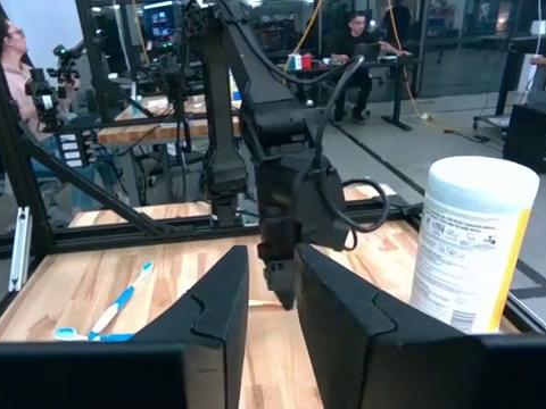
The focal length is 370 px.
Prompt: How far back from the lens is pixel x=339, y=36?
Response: Roughly 4.296 m from the viewpoint.

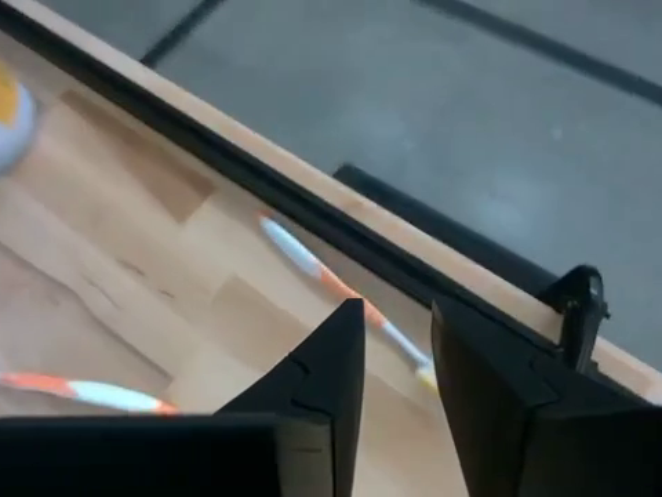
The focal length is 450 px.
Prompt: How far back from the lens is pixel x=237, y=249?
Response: Roughly 0.321 m from the viewpoint.

